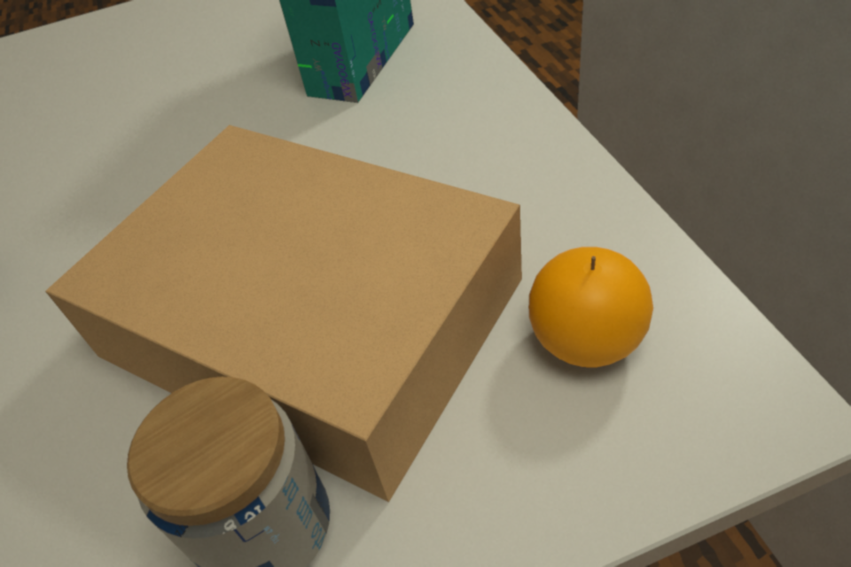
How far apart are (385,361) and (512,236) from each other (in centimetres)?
13.7

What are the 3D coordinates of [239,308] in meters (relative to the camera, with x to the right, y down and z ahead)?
(-0.116, 0.016, 0.435)

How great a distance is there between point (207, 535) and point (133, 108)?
56.2 centimetres

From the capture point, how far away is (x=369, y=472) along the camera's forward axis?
0.40 metres

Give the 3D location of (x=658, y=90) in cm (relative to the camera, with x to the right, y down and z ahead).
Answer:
(35.8, -29.7, 107.6)

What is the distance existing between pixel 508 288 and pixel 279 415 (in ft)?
0.68

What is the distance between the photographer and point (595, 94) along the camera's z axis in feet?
4.17

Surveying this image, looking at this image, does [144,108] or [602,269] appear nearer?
[602,269]

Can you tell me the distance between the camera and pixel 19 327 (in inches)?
21.88

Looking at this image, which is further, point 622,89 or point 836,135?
point 622,89

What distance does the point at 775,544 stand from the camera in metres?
1.22

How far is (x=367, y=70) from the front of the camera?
0.71 metres

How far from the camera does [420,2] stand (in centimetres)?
82.9

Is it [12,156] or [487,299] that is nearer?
[487,299]

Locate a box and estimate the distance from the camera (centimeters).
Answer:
(305, 292), 43.7 centimeters

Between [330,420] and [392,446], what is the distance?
0.148 feet

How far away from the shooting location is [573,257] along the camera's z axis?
0.44 m

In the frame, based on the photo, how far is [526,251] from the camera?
544 millimetres
